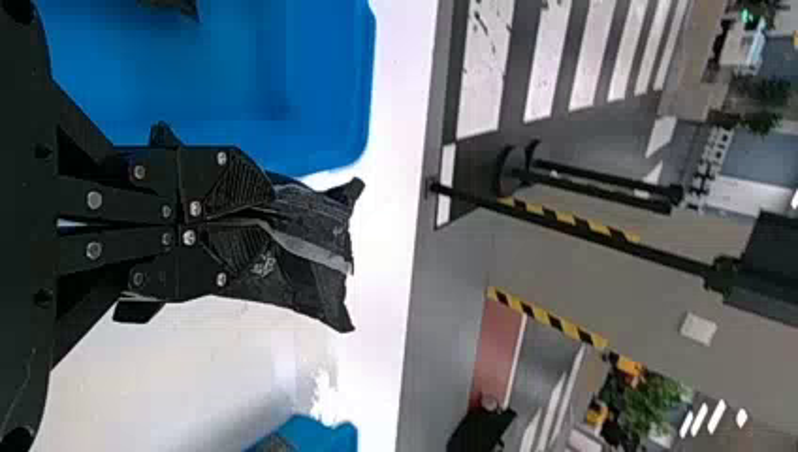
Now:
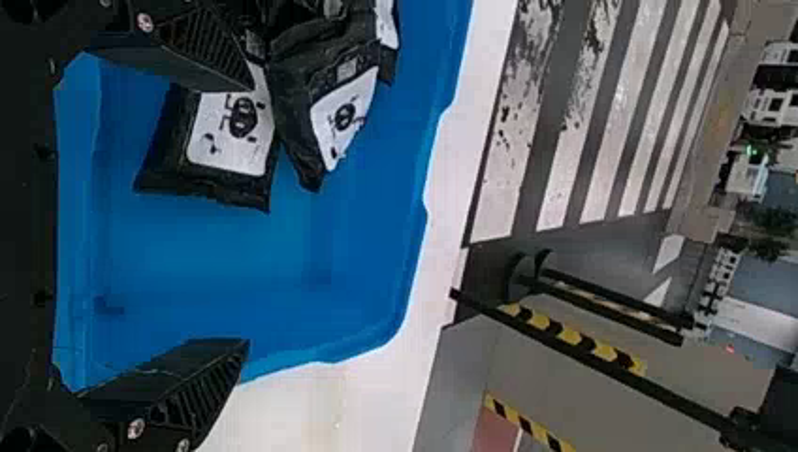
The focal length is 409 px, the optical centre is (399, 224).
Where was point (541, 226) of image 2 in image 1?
[528, 117]
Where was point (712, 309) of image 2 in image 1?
[704, 190]
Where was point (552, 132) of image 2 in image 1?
[532, 11]
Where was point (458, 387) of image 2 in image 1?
[460, 282]
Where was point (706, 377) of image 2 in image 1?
[695, 241]
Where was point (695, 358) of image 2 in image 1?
[683, 225]
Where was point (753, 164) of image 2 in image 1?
[749, 31]
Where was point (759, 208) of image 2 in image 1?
[754, 80]
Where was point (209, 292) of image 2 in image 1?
[155, 117]
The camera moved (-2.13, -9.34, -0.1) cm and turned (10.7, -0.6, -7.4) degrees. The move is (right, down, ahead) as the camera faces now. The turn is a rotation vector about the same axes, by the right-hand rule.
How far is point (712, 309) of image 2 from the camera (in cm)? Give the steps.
In image 1: (704, 190)
Lens distortion: small
Corrected for the turn = (704, 190) rotated by (-10.7, 0.6, 7.4) degrees = (711, 307)
Parallax in y = 307 - 309 = -2 px, too small to triangulate
Depth by eye ≈ 907.9 cm
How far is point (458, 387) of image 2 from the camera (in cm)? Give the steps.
In image 1: (460, 282)
Lens distortion: small
Corrected for the turn = (460, 282) rotated by (-10.7, 0.6, 7.4) degrees = (454, 371)
Parallax in y = 371 - 387 = -16 px
Pixels from centre = 371 - 224 = 147 px
Depth = (focal length × move down - pixels from centre × move ahead) / parallax = (409 × (-9.34) - 147 × (-0.1)) / (-16) = (-3820.06 - (-14.7)) / (-16) = -3805.36 / (-16) = 237.8 cm
